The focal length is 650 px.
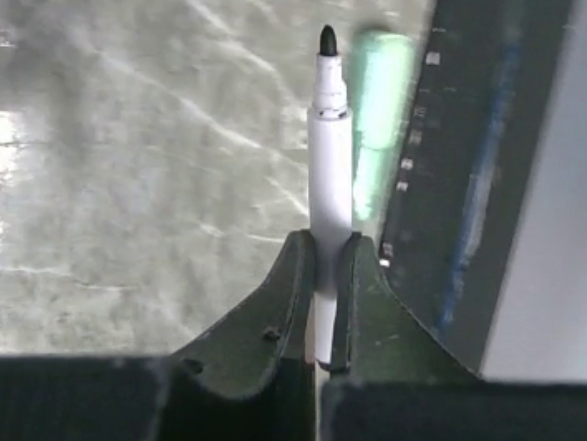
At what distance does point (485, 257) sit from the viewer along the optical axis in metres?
0.385

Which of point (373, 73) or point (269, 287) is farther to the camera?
point (373, 73)

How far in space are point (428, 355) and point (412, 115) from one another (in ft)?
0.773

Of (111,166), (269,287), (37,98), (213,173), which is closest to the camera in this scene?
(269,287)

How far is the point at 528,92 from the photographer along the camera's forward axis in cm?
35.4

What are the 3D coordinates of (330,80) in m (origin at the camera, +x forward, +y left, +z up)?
(0.121, -0.007, 0.026)

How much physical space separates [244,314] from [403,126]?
8.75 inches

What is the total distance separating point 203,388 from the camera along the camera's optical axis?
0.043 metres

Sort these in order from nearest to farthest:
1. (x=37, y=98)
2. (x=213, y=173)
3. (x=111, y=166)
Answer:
(x=37, y=98)
(x=111, y=166)
(x=213, y=173)

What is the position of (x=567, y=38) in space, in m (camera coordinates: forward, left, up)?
(0.364, -0.163, 0.108)

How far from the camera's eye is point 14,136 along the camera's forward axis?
19.8cm

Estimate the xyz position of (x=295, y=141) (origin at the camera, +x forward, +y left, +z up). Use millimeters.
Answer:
(266, -1, 32)

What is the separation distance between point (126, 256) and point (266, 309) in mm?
148

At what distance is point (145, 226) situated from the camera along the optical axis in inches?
9.33

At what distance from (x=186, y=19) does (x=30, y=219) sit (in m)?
0.081

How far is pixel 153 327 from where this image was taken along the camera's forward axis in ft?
0.839

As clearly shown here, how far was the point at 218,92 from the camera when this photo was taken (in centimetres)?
23.6

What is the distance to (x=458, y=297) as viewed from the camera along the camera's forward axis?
382 millimetres

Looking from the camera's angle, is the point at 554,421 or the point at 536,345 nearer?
the point at 554,421

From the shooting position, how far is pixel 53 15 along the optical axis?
19.2 centimetres

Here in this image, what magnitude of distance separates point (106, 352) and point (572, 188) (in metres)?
0.328

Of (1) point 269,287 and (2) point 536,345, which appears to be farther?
(2) point 536,345

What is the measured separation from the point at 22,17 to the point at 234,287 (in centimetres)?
13.2
